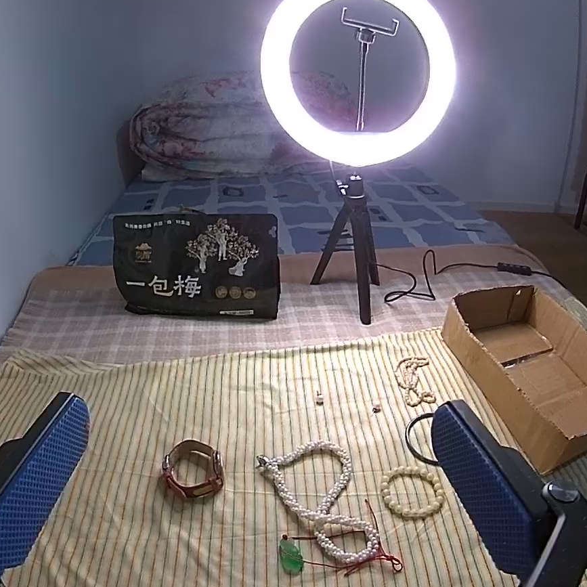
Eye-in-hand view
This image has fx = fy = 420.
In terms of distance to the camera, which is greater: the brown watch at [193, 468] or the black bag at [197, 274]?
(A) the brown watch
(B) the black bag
B
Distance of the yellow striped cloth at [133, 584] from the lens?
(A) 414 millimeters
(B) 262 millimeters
B
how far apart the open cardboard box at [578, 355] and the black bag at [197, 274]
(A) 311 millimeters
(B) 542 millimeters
B
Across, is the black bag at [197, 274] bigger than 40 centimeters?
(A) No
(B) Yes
A
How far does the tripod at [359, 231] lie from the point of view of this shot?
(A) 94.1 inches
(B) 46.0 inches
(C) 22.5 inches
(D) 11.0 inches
C
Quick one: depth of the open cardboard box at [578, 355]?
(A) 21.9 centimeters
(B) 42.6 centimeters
B
